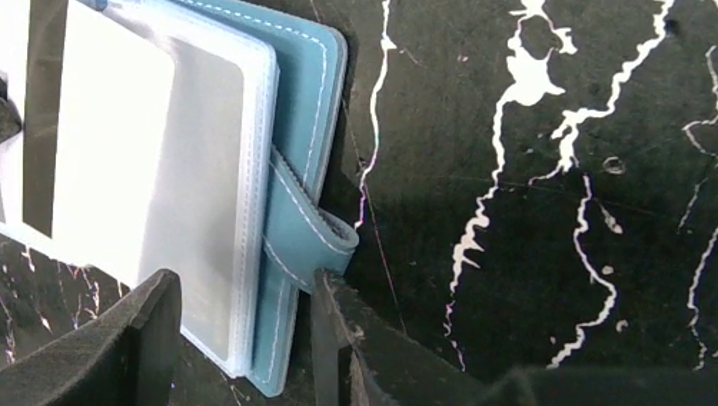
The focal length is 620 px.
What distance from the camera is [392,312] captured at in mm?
149

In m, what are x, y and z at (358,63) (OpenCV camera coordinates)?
(-0.001, -0.029, 0.132)

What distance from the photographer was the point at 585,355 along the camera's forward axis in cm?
12.6

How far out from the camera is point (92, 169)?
17.2 centimetres

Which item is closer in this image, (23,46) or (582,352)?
(582,352)

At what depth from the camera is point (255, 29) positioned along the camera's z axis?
13.9cm

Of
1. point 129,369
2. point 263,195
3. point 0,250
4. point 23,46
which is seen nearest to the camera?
point 129,369

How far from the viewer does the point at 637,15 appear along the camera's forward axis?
0.10m

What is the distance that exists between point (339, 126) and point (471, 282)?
0.04 m

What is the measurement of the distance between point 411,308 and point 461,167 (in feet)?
0.12

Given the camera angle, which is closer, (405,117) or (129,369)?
(129,369)

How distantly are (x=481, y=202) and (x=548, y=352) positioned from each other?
33 millimetres

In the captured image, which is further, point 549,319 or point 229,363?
point 229,363

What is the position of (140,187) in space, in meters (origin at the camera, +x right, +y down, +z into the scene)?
(-0.060, -0.004, 0.165)

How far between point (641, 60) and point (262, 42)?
7.1 cm

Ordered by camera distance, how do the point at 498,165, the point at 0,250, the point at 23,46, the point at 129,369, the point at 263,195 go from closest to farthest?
the point at 129,369, the point at 498,165, the point at 263,195, the point at 23,46, the point at 0,250

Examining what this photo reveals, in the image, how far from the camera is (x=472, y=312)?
5.39 inches

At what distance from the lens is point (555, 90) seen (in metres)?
0.11

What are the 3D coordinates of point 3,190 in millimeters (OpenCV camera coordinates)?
(-120, -4, 194)

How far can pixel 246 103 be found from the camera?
0.439 ft

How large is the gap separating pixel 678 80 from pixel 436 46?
0.133 feet

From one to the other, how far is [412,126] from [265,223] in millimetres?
44

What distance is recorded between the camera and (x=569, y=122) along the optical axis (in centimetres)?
11.3
